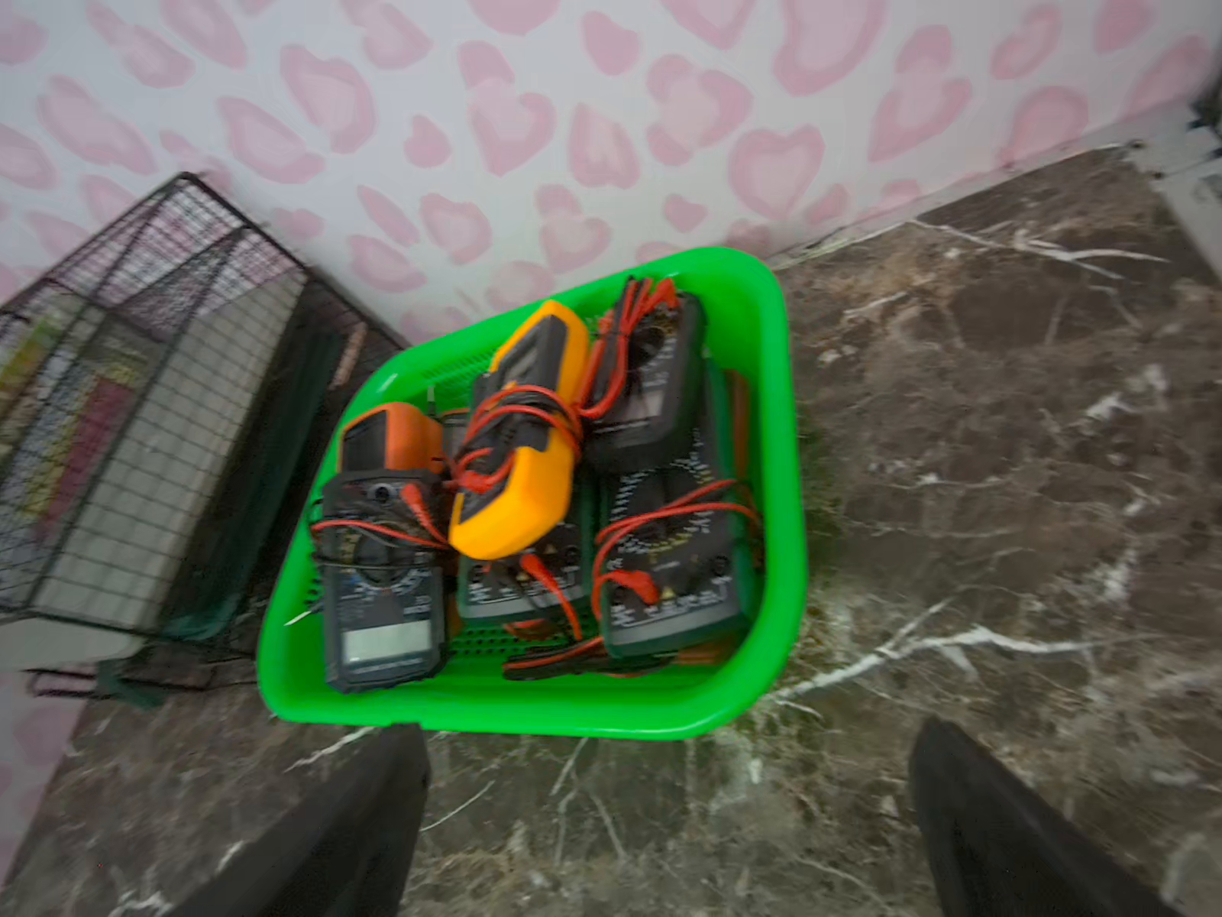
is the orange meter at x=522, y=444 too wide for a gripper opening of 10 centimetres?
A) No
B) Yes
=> A) No
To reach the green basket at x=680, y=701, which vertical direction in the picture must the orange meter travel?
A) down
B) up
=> A) down
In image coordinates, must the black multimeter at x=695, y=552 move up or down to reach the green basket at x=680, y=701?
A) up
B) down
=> B) down
